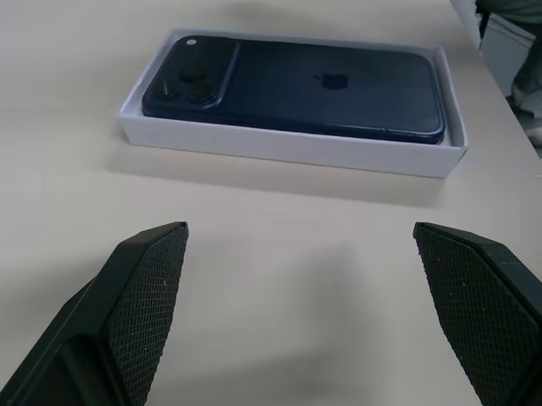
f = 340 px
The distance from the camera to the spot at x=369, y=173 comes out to 16.5 cm.
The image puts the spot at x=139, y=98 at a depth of 17.9 cm.
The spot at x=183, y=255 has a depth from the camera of 9.8 cm.
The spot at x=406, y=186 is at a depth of 16.1 cm.
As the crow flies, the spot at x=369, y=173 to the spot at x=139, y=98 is 12.8 cm.
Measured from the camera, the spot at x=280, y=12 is 25.6 cm away.
